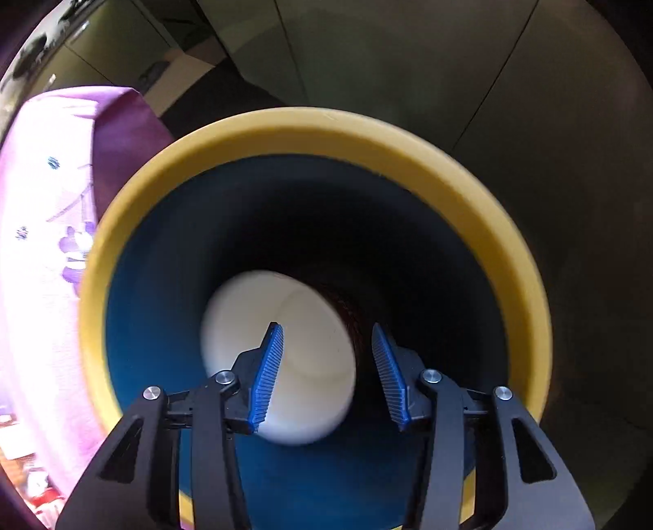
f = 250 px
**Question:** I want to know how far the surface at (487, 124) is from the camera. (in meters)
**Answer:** 0.235

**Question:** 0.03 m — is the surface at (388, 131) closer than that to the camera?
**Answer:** no

